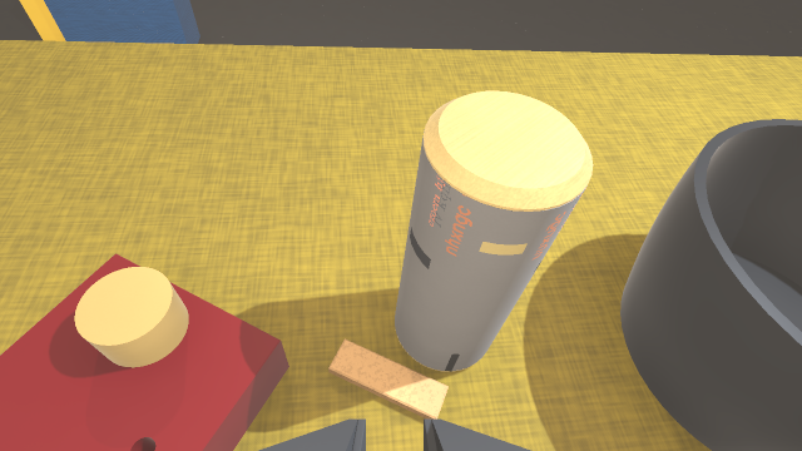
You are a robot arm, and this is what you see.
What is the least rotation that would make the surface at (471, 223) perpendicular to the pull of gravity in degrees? 90
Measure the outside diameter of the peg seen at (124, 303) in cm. 3.5
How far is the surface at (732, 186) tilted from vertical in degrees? 8
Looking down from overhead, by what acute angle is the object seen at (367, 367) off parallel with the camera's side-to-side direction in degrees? 23
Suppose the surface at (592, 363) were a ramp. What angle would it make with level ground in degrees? 0
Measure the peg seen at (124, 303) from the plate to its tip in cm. 2.2
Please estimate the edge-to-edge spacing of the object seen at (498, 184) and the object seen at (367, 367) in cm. 0.5
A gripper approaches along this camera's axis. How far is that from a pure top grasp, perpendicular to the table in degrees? 39
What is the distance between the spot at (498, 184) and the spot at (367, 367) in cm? 13.1
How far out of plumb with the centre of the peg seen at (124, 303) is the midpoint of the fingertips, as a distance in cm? 11.9
